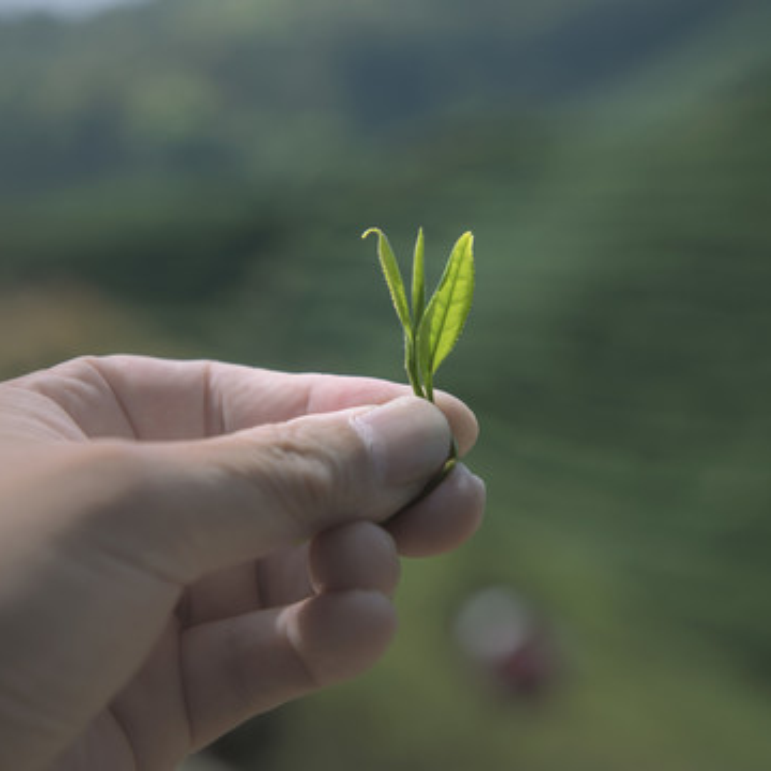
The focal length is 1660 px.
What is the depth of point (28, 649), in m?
0.245
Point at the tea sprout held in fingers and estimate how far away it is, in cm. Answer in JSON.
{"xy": [429, 315], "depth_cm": 29.8}
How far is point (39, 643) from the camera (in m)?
0.245
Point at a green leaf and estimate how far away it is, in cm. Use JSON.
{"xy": [448, 309], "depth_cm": 29.8}
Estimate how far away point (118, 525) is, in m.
0.250
